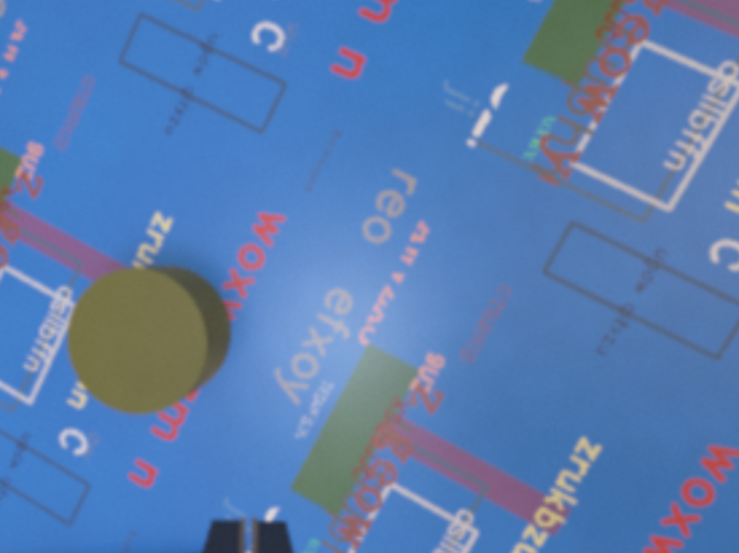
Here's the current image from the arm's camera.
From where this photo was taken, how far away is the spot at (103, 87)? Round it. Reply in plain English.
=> In this image, the depth of the spot at (103, 87) is roughly 14 inches.
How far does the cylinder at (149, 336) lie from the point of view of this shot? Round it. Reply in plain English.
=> The cylinder at (149, 336) appears at a camera distance of 12 inches.
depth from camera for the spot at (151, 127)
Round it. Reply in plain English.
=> The spot at (151, 127) lies at roughly 14 inches from the camera.
